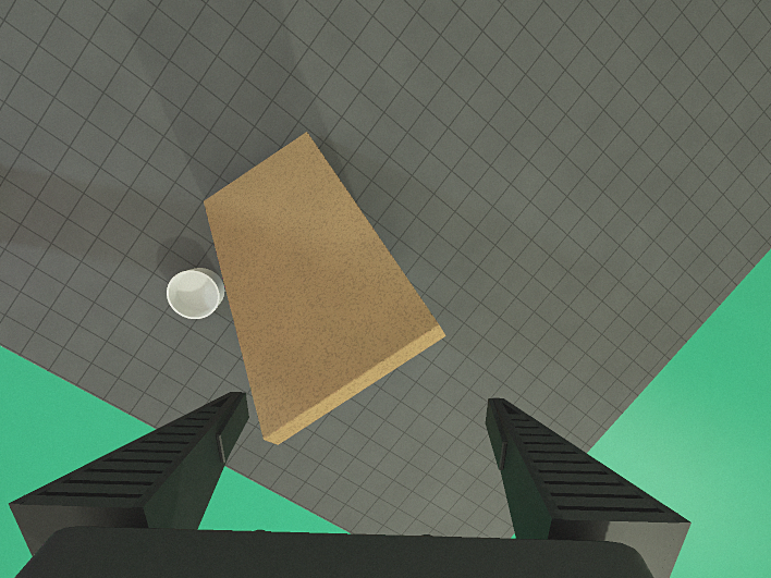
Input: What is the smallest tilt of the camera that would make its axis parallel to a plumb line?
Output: 14 deg
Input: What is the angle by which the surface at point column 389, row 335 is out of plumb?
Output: 37 deg
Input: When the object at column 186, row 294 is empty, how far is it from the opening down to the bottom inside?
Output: 1.8 cm
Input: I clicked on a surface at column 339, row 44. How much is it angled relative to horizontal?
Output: 0 deg
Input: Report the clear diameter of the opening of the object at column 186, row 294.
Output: 4.4 cm
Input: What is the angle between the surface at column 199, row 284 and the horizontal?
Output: 0 deg
